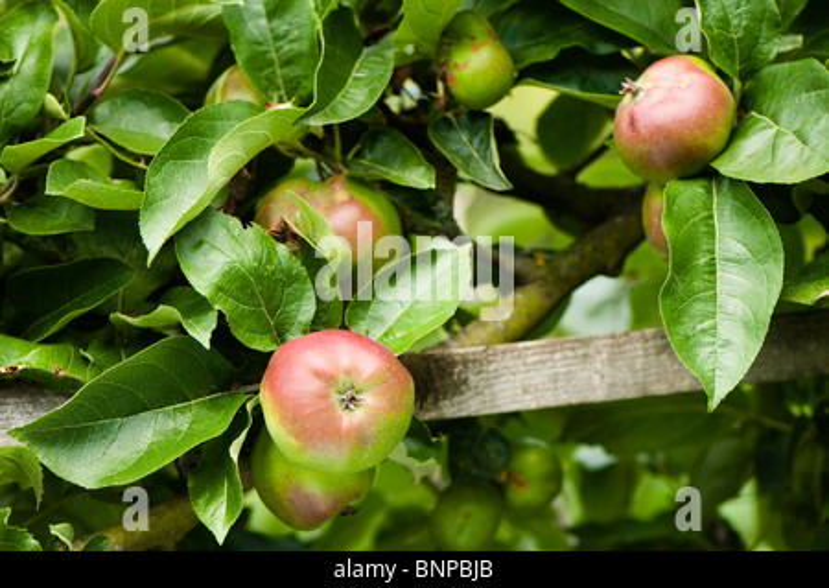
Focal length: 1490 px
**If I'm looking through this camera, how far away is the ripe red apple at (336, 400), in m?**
About 0.605 m

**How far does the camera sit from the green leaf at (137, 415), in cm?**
About 63.1 cm

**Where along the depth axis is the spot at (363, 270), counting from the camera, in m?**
About 0.680 m

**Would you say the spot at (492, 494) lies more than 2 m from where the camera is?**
No

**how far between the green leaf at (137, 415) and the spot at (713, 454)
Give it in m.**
About 0.413 m

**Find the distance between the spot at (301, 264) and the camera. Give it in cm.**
About 65.8 cm

